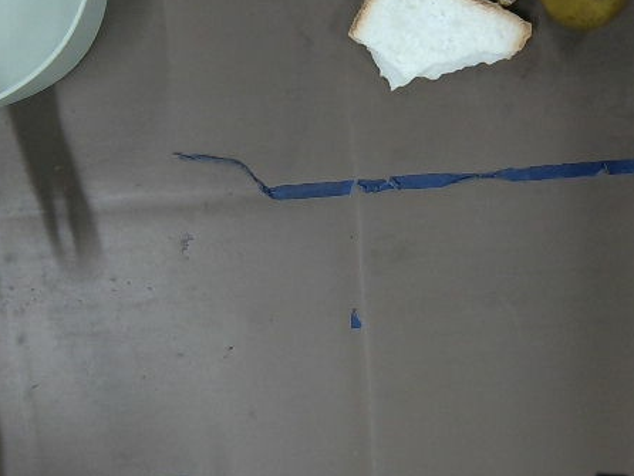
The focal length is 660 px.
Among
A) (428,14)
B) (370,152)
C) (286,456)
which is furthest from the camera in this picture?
(286,456)

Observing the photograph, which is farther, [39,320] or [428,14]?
[39,320]

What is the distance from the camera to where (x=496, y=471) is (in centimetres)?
48.6

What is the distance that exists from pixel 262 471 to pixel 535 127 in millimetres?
318

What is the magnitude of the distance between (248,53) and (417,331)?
0.747ft

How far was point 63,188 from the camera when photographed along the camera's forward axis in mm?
468

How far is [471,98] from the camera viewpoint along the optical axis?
17.81 inches

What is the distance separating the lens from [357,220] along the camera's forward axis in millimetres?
465

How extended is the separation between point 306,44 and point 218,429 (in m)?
0.283

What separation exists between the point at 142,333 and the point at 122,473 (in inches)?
4.34

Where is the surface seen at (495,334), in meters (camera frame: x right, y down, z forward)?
(0.129, 0.070, 0.473)

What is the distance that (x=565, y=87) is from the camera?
449 millimetres

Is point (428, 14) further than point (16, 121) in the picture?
No

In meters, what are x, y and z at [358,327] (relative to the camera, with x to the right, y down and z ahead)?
(0.030, 0.065, 0.475)

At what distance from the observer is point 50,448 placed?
494 mm

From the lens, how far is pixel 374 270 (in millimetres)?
469

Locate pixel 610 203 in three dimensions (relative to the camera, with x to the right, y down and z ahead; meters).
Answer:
(0.206, -0.024, 0.458)

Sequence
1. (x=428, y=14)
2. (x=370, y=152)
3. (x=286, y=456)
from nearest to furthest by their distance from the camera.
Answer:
1. (x=428, y=14)
2. (x=370, y=152)
3. (x=286, y=456)

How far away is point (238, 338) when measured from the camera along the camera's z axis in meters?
0.479

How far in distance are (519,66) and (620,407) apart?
258mm

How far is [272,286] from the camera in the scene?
473 millimetres

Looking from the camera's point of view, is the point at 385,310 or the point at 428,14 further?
the point at 385,310

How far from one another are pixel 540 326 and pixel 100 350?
0.319 meters
